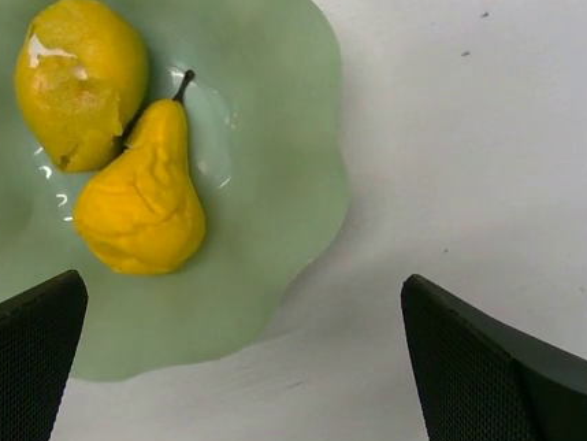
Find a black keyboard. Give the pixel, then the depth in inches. not found
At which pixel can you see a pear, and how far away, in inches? column 145, row 200, 9.6 inches
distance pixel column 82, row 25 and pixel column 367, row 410 about 10.1 inches
